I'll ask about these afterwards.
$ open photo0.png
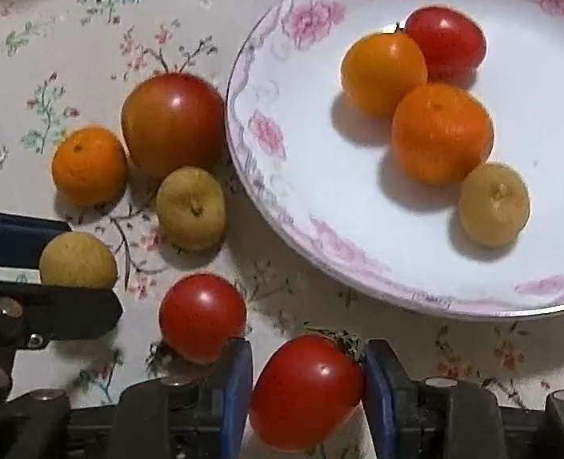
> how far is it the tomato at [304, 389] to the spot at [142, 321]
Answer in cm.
9.9
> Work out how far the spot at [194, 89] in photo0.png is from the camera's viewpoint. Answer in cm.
22.5
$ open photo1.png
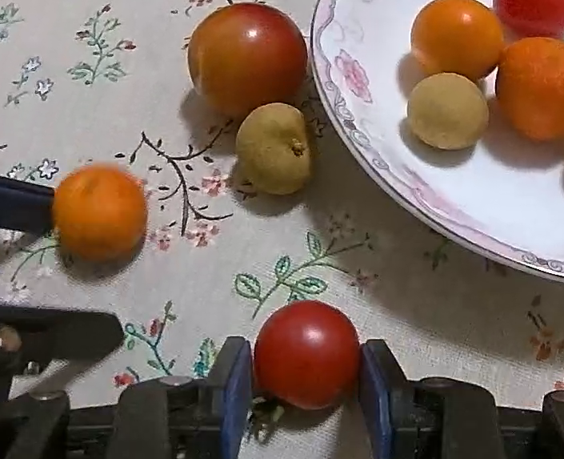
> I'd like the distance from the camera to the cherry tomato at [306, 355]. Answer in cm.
13.6
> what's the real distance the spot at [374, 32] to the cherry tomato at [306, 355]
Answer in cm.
13.3
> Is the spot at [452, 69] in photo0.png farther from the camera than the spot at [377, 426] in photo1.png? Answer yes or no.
Yes
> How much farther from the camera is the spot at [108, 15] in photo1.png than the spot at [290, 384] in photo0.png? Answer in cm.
13.1
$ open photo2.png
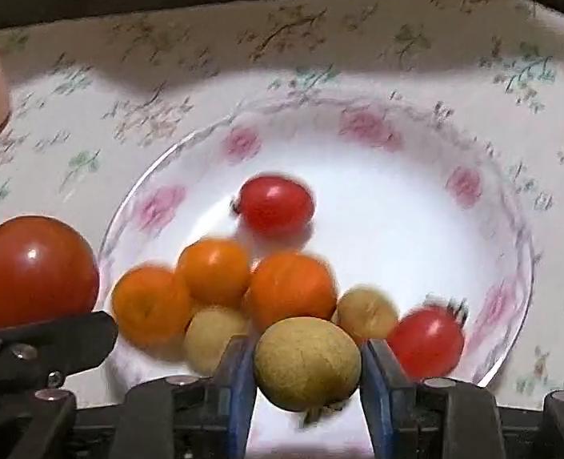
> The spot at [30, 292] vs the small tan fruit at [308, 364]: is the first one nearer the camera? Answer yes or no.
No
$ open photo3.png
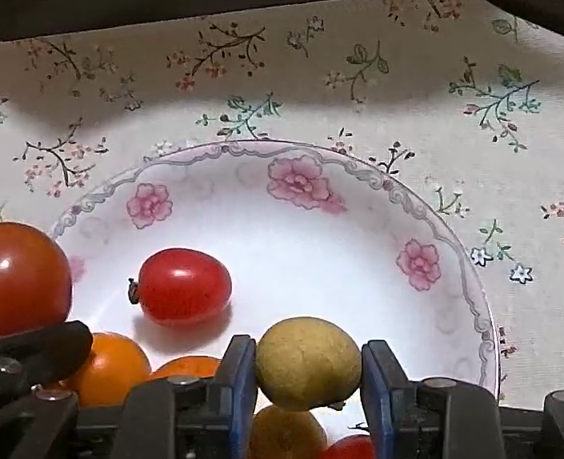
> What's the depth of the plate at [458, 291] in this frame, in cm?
19.8
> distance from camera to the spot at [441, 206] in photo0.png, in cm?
21.3
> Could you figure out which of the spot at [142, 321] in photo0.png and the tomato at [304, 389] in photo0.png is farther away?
spot at [142, 321] in photo0.png
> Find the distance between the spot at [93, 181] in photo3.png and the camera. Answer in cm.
29.5
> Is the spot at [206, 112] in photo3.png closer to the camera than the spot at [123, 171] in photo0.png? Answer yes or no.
No
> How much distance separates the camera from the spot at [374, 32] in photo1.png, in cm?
21.5
